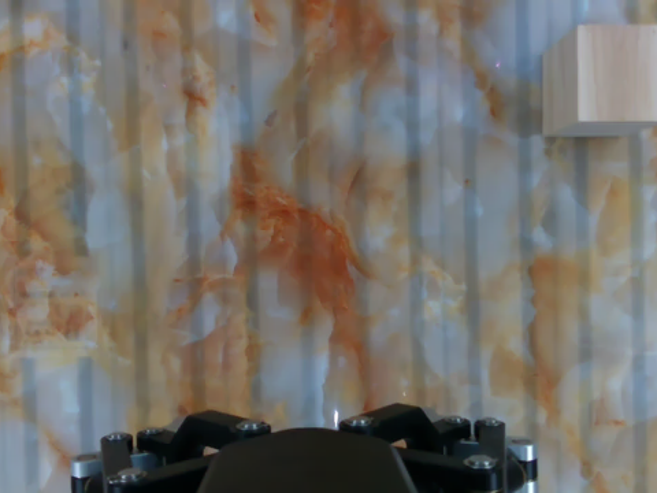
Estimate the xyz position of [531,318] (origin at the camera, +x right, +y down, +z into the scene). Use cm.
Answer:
(14.7, 5.2, 45.4)

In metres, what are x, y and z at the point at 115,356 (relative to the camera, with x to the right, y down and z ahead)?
(-0.153, 0.079, 0.441)

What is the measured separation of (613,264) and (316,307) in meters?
0.218

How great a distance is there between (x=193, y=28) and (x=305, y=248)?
6.93 inches

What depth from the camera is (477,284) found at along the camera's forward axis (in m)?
0.452

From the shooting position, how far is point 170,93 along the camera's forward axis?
1.446 ft

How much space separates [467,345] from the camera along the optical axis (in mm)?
452

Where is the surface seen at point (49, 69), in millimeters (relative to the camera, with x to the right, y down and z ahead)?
(-198, -126, 437)

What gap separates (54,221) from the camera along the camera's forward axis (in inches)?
17.24

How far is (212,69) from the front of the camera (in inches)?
17.40

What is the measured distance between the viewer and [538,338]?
0.454 m

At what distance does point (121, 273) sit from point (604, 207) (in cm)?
35.2

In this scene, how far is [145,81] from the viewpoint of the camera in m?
0.440

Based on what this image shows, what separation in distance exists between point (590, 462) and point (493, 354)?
4.18 inches

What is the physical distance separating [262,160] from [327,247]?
7.8 centimetres

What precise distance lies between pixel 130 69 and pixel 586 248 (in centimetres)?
35.2

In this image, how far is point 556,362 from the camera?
0.455m

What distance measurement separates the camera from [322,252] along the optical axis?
0.447 m
